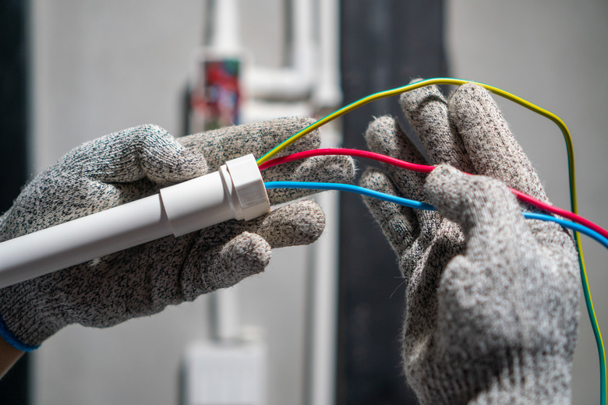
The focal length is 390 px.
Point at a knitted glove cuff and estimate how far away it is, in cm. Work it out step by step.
Location: (500, 382)
Edge pixels: (414, 386), (570, 377)
Apparent span = √((570 - 414)² + (386 - 377)²) = 156 px
True span ≈ 7.4 cm
Depth = focal length · true span / apparent span = 390 · 7.4 / 156 = 18.5 cm
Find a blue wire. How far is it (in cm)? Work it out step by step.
Location: (348, 189)
Edge pixels: (264, 183), (434, 208)
Apparent span = √((434 - 264)² + (208 - 183)²) = 172 px
True span ≈ 9.5 cm
Depth = focal length · true span / apparent span = 390 · 9.5 / 172 = 21.5 cm
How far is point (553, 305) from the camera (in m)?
0.183
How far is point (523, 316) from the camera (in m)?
0.179
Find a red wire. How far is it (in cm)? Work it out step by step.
Location: (347, 153)
Edge pixels: (259, 165), (434, 167)
Apparent span = √((434 - 259)² + (167 - 165)²) = 175 px
True span ≈ 9.9 cm
Depth = focal length · true span / apparent span = 390 · 9.9 / 175 = 22.1 cm
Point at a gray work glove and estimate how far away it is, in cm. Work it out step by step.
Location: (476, 257)
Edge pixels: (429, 89), (514, 402)
Apparent span = √((514 - 429)² + (402 - 89)²) = 324 px
True span ≈ 16.0 cm
Depth = focal length · true span / apparent span = 390 · 16.0 / 324 = 19.3 cm
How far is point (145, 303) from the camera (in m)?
0.240
